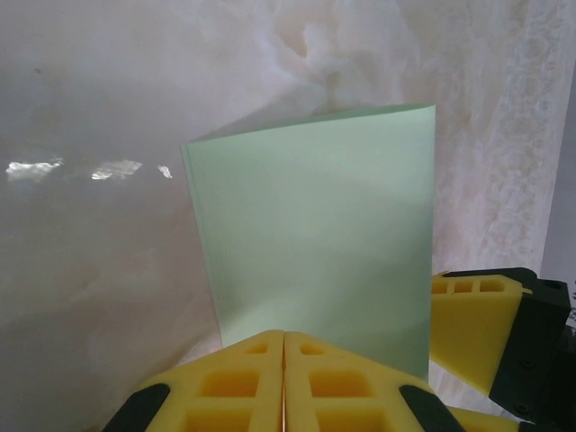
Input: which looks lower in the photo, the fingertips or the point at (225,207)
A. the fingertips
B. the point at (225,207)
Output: A
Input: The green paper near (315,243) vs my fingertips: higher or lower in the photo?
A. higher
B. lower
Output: A
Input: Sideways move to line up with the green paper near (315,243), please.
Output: Right: 0.9 cm.
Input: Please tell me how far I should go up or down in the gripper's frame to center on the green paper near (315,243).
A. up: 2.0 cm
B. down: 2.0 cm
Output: A
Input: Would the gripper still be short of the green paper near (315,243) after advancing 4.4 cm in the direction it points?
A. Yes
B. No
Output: B
